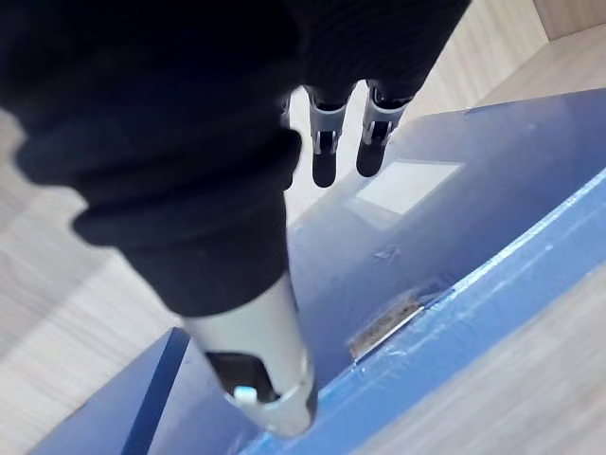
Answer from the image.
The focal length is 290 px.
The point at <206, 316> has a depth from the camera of 6 cm.
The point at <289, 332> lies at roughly 7 cm from the camera.
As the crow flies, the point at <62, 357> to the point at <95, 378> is 5 cm.
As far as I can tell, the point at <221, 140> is 5 cm from the camera.
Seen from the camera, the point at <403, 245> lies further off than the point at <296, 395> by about 9 cm.
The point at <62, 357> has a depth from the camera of 35 cm.
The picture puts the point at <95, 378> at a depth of 37 cm.
